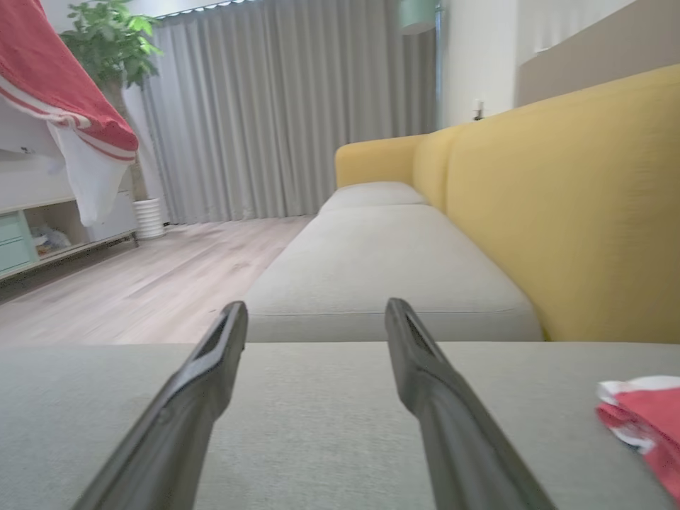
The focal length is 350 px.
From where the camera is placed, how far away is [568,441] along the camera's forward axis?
0.255 m

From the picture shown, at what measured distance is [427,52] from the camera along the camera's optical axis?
331.3 cm

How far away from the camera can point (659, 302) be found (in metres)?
0.485

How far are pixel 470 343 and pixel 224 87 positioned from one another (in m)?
3.786

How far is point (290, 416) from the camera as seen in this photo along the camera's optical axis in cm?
28.9

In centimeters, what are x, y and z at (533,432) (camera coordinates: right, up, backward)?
(14.7, -13.5, -26.5)

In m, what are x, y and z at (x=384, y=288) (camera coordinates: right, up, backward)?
(0.081, -0.062, -0.645)

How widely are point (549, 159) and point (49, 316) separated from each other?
204.0cm

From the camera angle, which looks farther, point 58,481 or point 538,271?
point 538,271

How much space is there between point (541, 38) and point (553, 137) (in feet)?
3.842

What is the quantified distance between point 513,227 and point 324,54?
125.14 inches

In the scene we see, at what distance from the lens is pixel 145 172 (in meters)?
3.384

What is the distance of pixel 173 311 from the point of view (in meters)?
1.521

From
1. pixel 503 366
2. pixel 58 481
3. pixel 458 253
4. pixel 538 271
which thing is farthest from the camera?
pixel 458 253

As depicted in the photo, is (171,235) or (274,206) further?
(274,206)

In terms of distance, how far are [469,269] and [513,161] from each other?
28.2 cm

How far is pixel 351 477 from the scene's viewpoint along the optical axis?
228mm

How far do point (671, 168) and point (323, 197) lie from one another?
10.984 ft

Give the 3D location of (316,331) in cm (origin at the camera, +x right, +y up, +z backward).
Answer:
(-4.2, -13.4, -60.5)

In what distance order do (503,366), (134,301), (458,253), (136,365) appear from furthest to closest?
(134,301)
(458,253)
(136,365)
(503,366)

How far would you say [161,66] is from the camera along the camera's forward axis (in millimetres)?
3503

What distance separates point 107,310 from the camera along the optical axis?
157.2 centimetres

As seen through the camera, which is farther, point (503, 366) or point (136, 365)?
point (136, 365)
